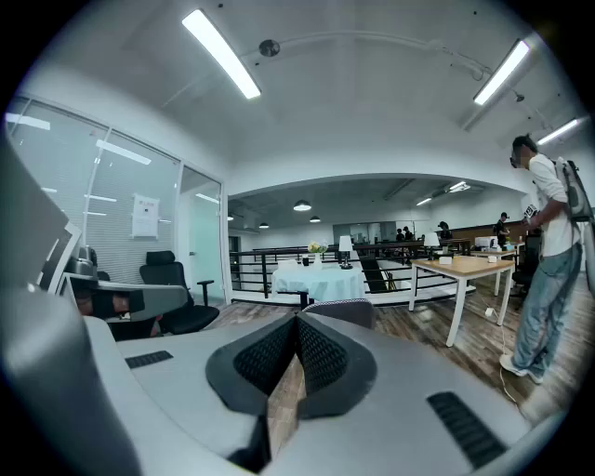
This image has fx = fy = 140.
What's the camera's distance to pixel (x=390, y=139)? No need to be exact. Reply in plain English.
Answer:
Pixel (x=390, y=139) appears at a camera distance of 1.9m.
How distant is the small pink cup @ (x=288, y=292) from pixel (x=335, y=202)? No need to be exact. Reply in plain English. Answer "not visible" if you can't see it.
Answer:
not visible
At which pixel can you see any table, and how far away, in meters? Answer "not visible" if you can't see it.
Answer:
(x=321, y=278), 1.2m
